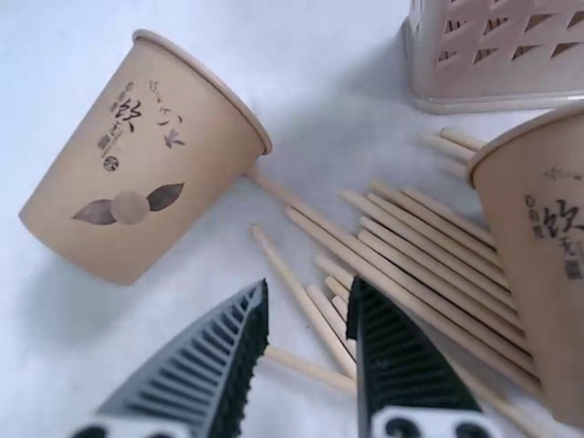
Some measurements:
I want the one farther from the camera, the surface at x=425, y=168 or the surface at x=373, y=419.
surface at x=425, y=168
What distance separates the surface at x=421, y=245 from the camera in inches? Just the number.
6.3
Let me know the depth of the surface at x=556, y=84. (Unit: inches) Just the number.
6.7
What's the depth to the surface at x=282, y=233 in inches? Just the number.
6.8
